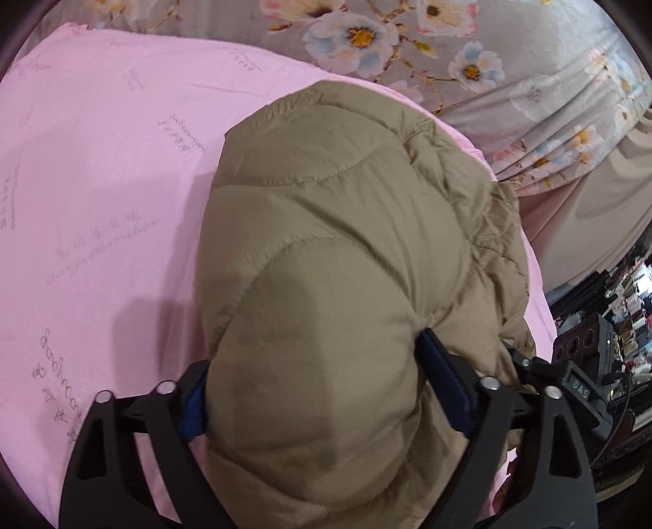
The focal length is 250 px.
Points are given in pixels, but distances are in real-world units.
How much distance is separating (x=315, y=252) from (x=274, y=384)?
46mm

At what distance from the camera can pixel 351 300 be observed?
83 mm

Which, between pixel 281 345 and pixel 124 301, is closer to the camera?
pixel 281 345

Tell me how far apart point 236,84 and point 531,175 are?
2.940ft

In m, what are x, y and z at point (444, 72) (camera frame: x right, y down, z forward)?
(0.312, -0.503, 0.458)

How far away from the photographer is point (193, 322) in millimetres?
145

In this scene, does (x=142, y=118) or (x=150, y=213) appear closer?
(x=150, y=213)

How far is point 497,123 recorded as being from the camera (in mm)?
538

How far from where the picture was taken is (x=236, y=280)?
0.283ft

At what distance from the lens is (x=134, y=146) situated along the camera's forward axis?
18.6 centimetres

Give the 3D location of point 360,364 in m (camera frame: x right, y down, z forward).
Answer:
(0.011, 0.032, 0.076)

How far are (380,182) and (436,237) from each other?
0.131 ft

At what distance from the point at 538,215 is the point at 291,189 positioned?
1046mm

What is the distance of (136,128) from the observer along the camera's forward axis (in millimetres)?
199

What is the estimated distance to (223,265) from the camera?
0.091m

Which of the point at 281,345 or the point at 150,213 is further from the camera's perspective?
the point at 150,213

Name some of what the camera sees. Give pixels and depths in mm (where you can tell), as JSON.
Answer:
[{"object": "jacket", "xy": [350, 252], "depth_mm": 91}, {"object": "pink sheet", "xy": [102, 170]}]

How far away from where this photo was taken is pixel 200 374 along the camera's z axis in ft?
0.258
